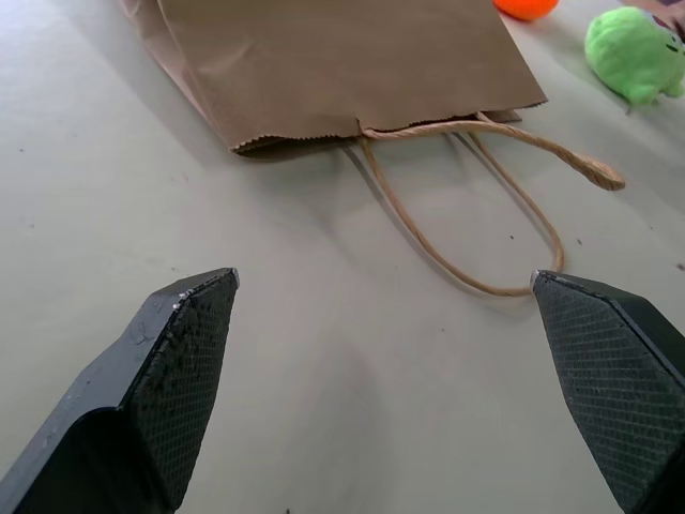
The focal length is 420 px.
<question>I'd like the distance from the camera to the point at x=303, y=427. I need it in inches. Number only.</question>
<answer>4.4</answer>
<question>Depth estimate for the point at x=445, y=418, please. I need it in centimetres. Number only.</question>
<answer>12.7</answer>
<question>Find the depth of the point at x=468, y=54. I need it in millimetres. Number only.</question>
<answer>238</answer>
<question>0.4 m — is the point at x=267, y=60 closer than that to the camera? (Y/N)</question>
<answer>Y</answer>
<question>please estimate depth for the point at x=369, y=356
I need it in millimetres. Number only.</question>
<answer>132</answer>
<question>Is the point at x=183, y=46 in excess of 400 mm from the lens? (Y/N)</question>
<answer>N</answer>
